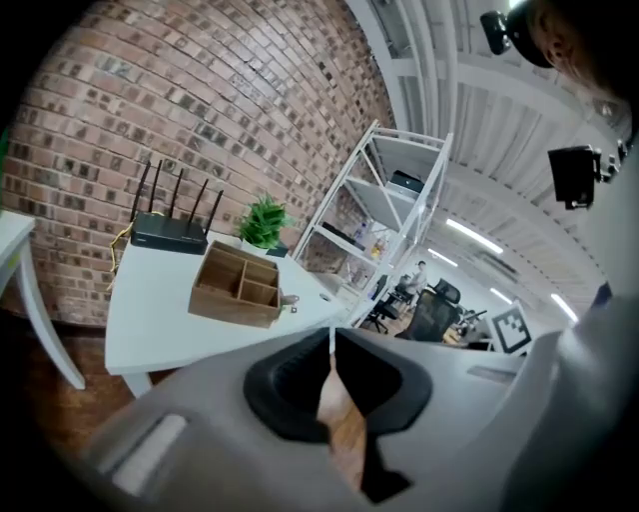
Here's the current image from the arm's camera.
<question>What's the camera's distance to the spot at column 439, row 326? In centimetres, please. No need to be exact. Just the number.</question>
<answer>113</answer>
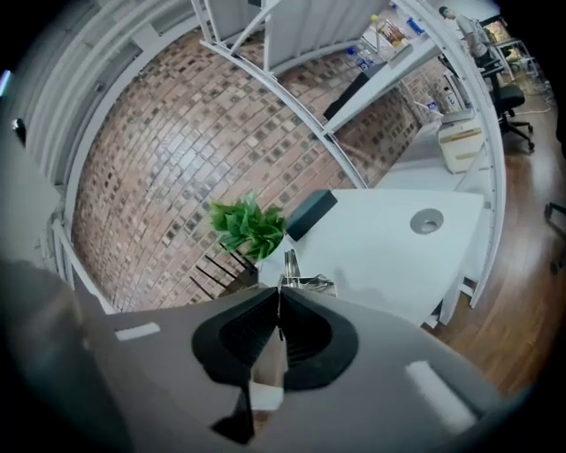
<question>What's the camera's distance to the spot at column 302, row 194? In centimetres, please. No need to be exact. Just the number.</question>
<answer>65</answer>
